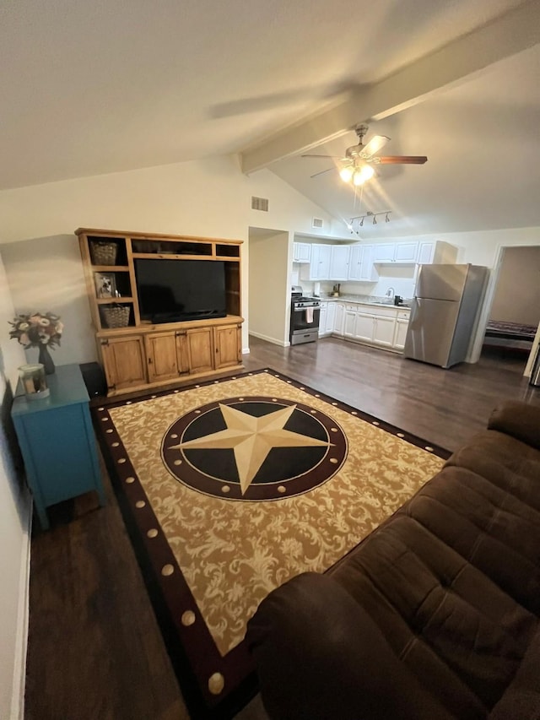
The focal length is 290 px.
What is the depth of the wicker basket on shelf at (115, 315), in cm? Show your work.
Edges: (100, 316), (130, 316)
Actual span ≈ 35.1 cm
Span in pixels = 130 - 100 = 30 px
Distance = focal length · actual span / span in pixels = 290 · 35.1 / 30 = 339.3 cm
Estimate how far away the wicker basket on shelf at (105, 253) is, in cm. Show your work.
Edges: (90, 253), (117, 253)
Actual span ≈ 30.5 cm
Span in pixels = 117 - 90 = 27 px
Distance = focal length · actual span / span in pixels = 290 · 30.5 / 27 = 327.6 cm
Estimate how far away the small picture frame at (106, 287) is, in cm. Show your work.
Edges: (106, 273), (106, 299)
Actual span ≈ 30.4 cm
Span in pixels = 299 - 273 = 26 px
Distance = focal length · actual span / span in pixels = 290 · 30.4 / 26 = 339.1 cm
